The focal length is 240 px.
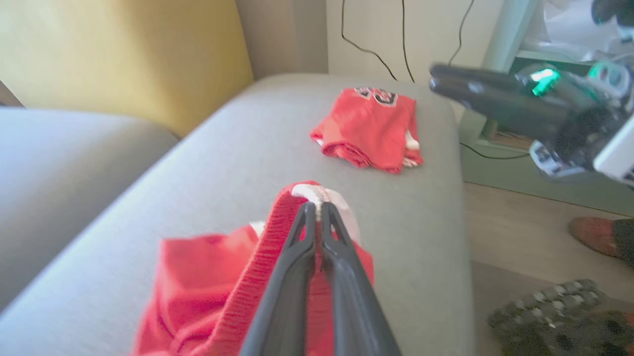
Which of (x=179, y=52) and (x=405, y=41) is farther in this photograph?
(x=405, y=41)

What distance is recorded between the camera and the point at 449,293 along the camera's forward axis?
266mm

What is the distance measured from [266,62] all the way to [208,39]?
0.191 m

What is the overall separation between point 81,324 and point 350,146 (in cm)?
39.8

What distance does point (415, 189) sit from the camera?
14.32 inches

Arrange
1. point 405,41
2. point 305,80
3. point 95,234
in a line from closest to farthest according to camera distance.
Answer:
point 95,234 → point 305,80 → point 405,41

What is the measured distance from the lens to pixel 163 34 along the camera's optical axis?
51.8 cm

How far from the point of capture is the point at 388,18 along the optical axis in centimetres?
76.4

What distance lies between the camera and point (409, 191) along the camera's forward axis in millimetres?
359

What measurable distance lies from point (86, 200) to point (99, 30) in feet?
1.299

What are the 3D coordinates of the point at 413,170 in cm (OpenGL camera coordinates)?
(15.6, 2.9, -39.1)

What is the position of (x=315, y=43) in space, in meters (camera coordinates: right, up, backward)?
(-0.006, 0.474, -0.783)

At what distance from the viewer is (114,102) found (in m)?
0.674

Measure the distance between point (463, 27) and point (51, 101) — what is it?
1445 mm

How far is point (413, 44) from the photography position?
0.788m

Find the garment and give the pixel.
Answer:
[208,277]

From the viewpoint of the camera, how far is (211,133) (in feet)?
1.693

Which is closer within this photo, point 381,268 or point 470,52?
point 381,268
